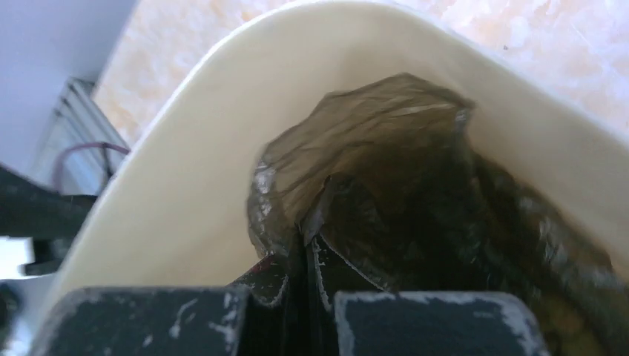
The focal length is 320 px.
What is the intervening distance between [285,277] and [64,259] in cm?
37.0

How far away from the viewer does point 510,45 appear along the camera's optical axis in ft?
0.916

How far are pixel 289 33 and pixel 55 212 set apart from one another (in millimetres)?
139

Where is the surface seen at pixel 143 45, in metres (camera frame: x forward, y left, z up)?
(0.479, 0.258, 0.203)

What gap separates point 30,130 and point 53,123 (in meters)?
0.037

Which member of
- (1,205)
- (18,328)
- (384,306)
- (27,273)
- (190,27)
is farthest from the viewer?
(18,328)

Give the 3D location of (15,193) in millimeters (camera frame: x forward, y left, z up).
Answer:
(137, 129, -6)

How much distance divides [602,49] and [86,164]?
0.691 metres

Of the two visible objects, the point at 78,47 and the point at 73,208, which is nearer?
the point at 73,208

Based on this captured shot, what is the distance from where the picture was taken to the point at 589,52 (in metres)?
0.256

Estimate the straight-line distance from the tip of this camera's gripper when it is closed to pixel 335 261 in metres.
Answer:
0.057

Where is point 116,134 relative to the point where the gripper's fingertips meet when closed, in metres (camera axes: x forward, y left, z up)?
(0.363, 0.316, 0.094)

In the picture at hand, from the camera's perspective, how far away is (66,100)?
56.5 cm

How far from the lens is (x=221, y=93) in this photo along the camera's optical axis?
90 millimetres

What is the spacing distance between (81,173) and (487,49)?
62.9 cm

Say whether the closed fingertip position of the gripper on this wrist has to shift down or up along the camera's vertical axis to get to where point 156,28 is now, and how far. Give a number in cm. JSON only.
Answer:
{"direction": "up", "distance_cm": 24.3}

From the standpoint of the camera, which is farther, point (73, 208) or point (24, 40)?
point (24, 40)

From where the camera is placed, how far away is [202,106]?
0.300 ft

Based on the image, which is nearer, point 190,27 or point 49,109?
point 190,27

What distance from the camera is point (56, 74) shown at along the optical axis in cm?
53.0

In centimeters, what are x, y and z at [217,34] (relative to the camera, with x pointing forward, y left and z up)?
(41.6, 12.7, 19.0)

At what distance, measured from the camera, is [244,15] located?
39.7 centimetres

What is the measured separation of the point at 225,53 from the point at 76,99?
0.625 m

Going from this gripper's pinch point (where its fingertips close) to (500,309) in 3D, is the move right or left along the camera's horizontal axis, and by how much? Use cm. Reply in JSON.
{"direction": "right", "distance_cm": 2.3}

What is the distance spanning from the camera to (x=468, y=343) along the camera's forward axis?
30mm

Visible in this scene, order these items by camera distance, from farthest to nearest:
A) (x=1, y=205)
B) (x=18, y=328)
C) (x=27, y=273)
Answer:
(x=18, y=328) → (x=27, y=273) → (x=1, y=205)

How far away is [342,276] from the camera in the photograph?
0.269 ft
